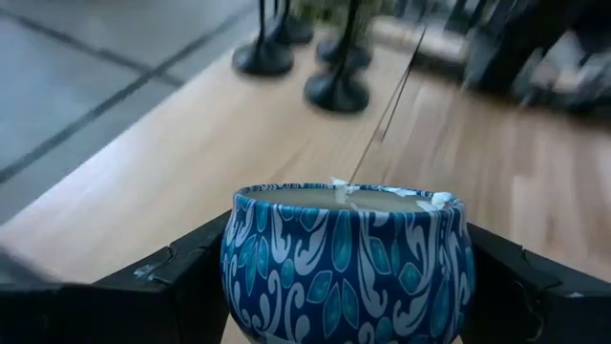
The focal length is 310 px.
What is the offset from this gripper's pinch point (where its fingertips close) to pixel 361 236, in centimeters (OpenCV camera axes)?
(-0.1, -0.9, -5.8)

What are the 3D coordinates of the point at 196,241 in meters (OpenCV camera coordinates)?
(-0.028, 0.017, 0.079)

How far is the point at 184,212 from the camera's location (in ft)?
0.733

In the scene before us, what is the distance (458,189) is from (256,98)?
0.316 meters

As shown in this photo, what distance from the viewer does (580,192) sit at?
0.455 m

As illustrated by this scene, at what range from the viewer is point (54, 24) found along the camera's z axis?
7.319 feet

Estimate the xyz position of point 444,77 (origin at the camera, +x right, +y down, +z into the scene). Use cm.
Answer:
(27.8, -19.7, 62.6)

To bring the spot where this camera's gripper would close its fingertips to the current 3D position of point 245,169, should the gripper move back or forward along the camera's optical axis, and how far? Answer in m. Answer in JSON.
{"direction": "forward", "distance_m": 0.143}

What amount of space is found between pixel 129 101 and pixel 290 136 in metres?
1.842

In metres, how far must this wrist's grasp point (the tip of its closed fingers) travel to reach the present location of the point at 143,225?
0.164

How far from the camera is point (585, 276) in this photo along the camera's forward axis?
0.062m

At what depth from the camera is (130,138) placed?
0.874 ft

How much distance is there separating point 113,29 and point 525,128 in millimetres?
2686

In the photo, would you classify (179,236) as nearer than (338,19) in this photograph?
Yes

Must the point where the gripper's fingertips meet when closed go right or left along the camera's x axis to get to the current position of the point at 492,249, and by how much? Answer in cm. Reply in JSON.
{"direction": "right", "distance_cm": 3.4}

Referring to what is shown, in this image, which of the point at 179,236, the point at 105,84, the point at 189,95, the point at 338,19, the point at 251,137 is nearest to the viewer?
the point at 179,236

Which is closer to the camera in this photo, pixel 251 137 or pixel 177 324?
pixel 177 324

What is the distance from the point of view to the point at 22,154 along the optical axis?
147.1 centimetres

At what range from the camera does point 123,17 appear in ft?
7.764

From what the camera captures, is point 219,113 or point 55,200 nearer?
point 55,200

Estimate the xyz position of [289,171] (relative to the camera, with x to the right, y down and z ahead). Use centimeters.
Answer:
(-1.5, -0.3, 25.4)

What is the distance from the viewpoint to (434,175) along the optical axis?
458 mm

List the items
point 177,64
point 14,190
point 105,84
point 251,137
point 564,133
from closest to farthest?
point 251,137, point 564,133, point 14,190, point 105,84, point 177,64

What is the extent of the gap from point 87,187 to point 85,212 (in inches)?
0.92

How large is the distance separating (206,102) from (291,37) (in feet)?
0.479

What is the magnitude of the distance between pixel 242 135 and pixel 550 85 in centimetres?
64.8

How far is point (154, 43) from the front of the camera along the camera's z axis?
2.179 m
